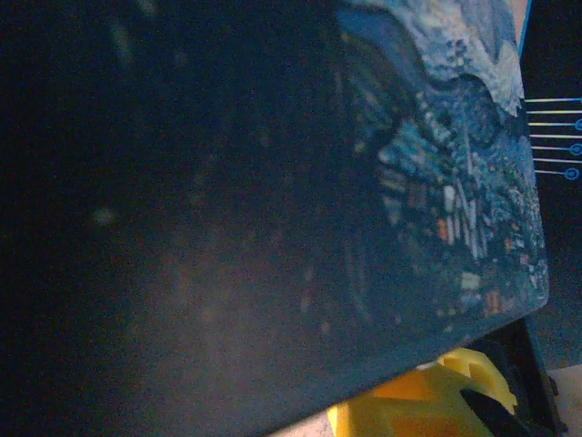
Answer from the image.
From the camera's viewpoint, the farther of the point at <427, 228> and the point at <567, 227> is the point at <567, 227>.
The z-distance from the camera to the point at <556, 281> is 546 mm.
The point at <568, 314> appears at a camera distance of 536 mm.
From the viewpoint of this photo, the point at <433, 239> is 69 mm away.
The estimated depth of the point at <289, 233> from the camera is 50 mm.
Relative to the camera, the point at <549, 317> sits at a depth of 551 mm.
